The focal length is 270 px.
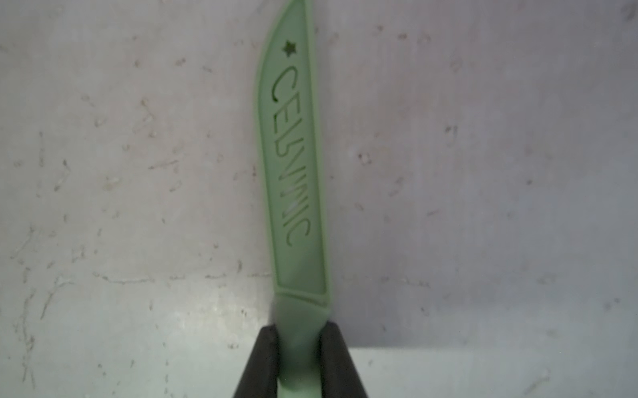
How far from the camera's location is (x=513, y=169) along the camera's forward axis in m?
0.081

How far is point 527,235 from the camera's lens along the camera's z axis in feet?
0.283

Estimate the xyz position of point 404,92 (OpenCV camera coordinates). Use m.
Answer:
(0.023, -0.028, 0.076)

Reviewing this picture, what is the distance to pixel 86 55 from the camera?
0.243 ft

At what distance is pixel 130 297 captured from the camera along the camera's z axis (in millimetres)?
95

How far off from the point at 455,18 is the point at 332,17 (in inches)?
1.26

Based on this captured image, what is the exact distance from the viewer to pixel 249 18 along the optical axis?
7.1 centimetres

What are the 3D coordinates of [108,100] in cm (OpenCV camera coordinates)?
(-6.6, -2.8, 7.7)

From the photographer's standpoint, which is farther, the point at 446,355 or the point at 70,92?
the point at 446,355

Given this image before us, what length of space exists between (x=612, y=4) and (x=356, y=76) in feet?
0.206

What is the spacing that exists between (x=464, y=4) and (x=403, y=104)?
0.026 metres

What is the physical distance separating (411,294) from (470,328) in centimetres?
2.2

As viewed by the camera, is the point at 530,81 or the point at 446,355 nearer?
the point at 530,81

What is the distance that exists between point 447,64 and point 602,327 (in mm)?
91

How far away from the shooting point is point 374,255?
0.293ft

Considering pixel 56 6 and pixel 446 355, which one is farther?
pixel 446 355

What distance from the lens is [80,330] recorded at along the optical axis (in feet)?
0.328

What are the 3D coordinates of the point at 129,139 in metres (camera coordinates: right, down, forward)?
(-0.060, -0.018, 0.080)

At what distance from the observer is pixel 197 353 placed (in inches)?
3.98

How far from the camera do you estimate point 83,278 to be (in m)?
0.094

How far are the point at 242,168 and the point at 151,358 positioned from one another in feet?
0.268
